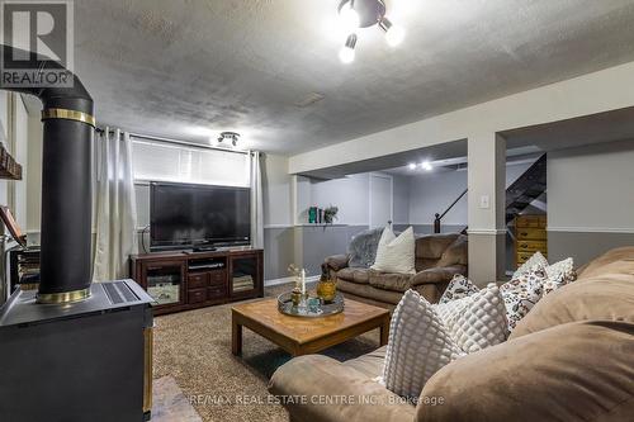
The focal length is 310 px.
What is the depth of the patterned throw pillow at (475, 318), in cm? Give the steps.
Edge pixels: (438, 318), (502, 295)
True size ≈ 21.5 cm
Size in the image = √((502 − 438)² + (318 − 295)²) = 68 px
Distance from the camera = focal length × true size / size in the image = 310 × 21.5 / 68 = 98.0 cm
